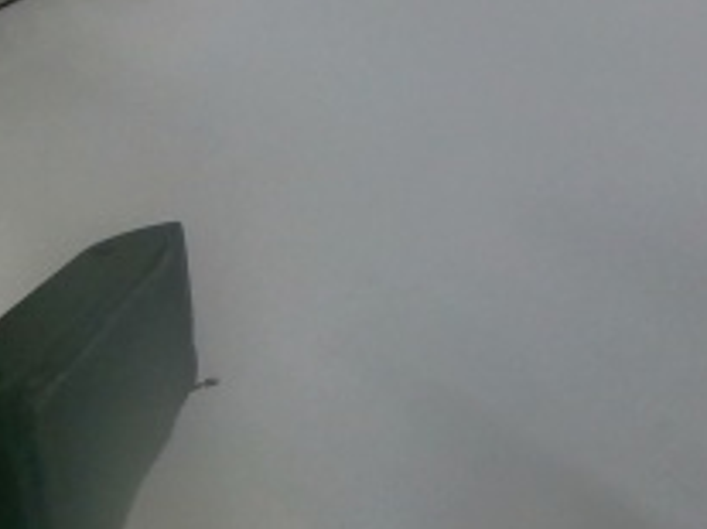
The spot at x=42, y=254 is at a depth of 23.4 cm.
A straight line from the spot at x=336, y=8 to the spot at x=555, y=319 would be 17.5 cm long.
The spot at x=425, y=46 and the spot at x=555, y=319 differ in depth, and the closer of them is the spot at x=555, y=319.
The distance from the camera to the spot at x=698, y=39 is 23.4 cm.
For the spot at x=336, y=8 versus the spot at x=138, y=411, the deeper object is the spot at x=336, y=8.
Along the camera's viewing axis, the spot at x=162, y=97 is 27.8 cm out.
